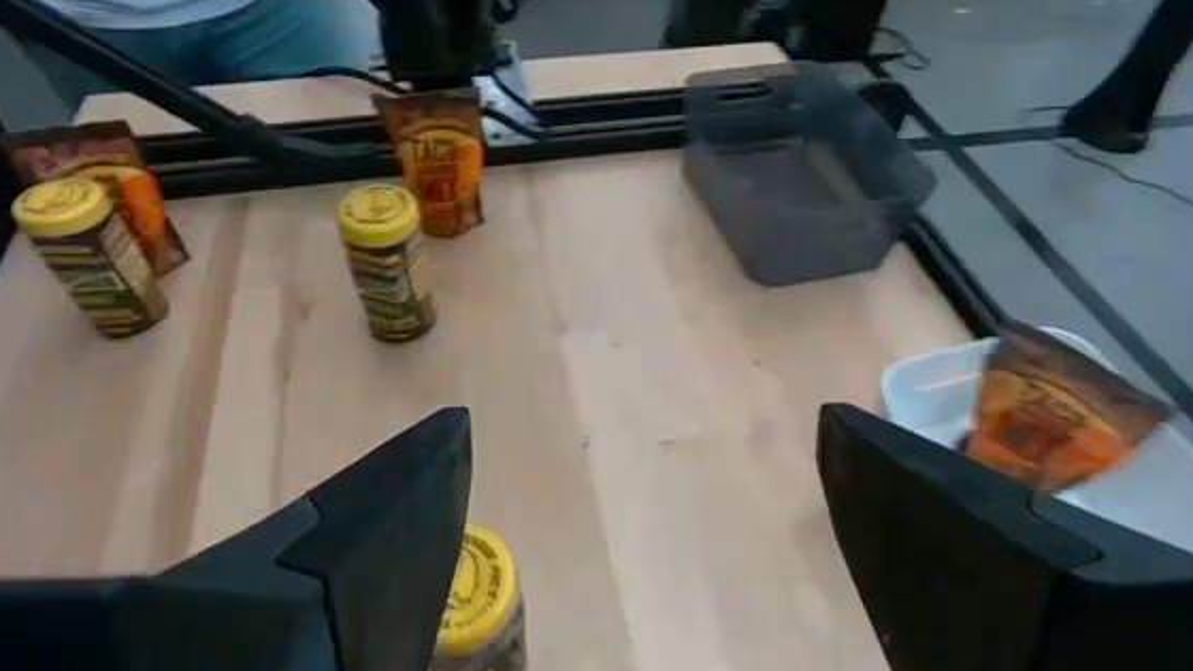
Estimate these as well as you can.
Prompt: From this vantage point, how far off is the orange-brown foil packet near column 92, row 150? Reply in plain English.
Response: The distance from the camera to the orange-brown foil packet near column 92, row 150 is 18.3 inches.

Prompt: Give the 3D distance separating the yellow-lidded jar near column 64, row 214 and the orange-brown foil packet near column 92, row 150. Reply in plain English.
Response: Measured point to point, the yellow-lidded jar near column 64, row 214 and the orange-brown foil packet near column 92, row 150 are 2.9 inches apart.

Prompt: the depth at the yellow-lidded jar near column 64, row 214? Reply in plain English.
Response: From the viewpoint of this photo, the yellow-lidded jar near column 64, row 214 is 16.3 inches away.

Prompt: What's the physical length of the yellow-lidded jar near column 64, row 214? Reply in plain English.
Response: From one end to the other, the yellow-lidded jar near column 64, row 214 is roughly 4.5 inches.

